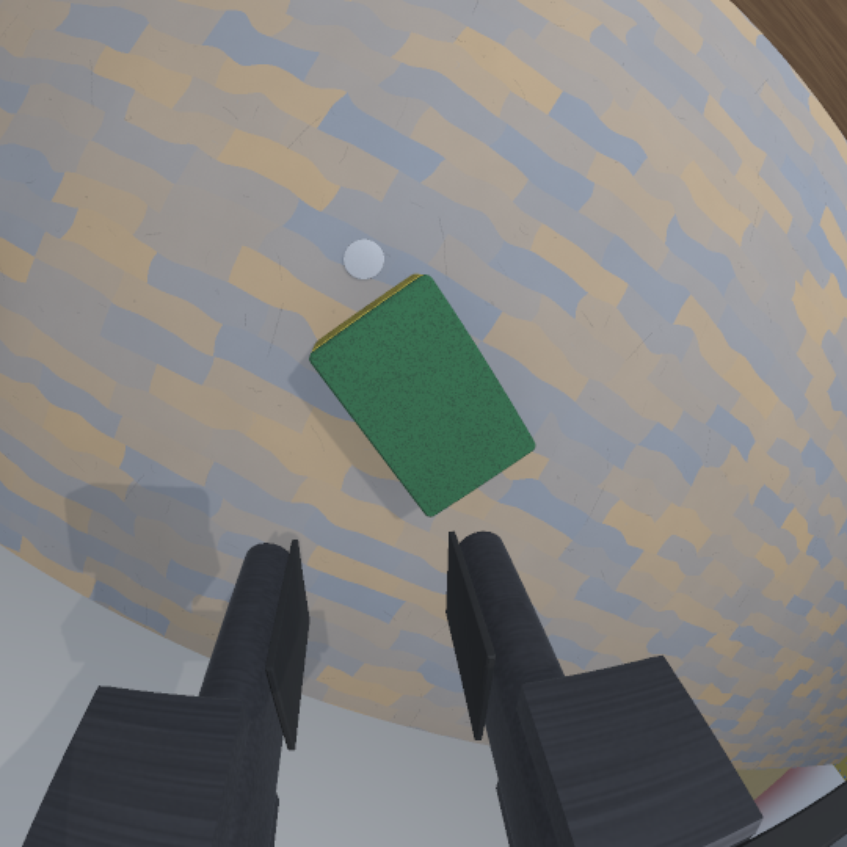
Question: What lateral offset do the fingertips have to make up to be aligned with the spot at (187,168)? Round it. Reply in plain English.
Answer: The horizontal offset in the image from the tool tip to the spot at (187,168) is 3 in left.

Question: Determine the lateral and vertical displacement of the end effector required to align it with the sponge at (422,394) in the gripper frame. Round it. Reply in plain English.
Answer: Getting the TCP in line with the sponge at (422,394) takes 1 in right and 0 in up.

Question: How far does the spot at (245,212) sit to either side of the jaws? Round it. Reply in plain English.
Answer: The horizontal offset in the image from the tool tip to the spot at (245,212) is 2 in left.

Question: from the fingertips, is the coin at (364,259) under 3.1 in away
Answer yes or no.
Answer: No

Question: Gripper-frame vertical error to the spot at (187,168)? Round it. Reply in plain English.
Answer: Relative to where the jaws point in the wrist view, the spot at (187,168) is 4 in up.

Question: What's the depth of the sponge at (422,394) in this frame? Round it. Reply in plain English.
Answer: The camera sees the sponge at (422,394) at a depth of 8 in.

